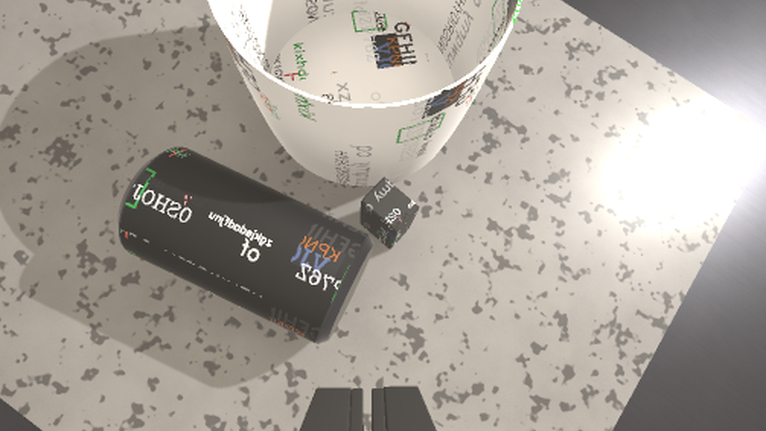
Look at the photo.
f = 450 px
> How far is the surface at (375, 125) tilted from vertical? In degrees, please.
0
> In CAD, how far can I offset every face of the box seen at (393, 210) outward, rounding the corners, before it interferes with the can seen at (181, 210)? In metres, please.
0.008
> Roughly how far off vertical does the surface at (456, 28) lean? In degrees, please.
4
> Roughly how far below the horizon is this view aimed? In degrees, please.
75
